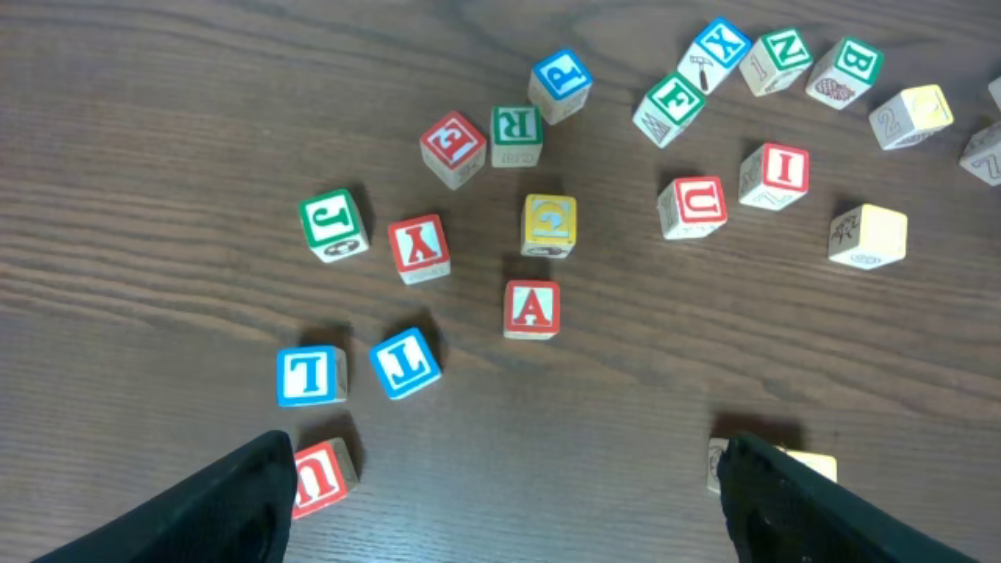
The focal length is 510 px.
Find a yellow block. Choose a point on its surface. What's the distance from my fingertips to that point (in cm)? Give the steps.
Where the fingertips would meet: at (499, 461), depth ≈ 9.5 cm
Yellow block: at (551, 210), depth ≈ 30.2 cm
Forward = object depth - fingertip depth = 30.2 - 9.5 = 20.7 cm
Right of the fingertips ≈ 2.9 cm
Down from the fingertips ≈ -7.6 cm
Straight-line distance = sqrt(forward^2 + right^2 + down^2) = sqrt(20.7^2 + 2.9^2 + (-7.6)^2) = 22.2 cm
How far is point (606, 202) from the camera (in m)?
0.34
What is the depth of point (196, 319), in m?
0.30
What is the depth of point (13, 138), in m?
0.32
